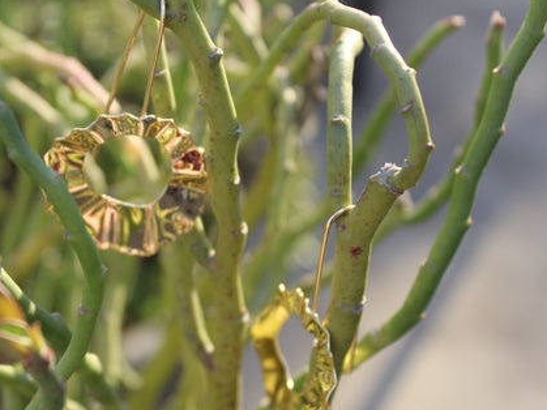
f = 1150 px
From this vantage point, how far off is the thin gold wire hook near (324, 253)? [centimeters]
about 25.9cm
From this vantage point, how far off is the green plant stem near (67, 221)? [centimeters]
about 24.4cm
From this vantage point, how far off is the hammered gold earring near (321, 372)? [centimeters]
about 26.0cm
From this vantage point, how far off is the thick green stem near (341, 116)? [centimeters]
about 24.8cm
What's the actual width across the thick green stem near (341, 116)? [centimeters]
about 0.5cm
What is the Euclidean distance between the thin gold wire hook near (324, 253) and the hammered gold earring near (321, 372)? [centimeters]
about 2.7cm
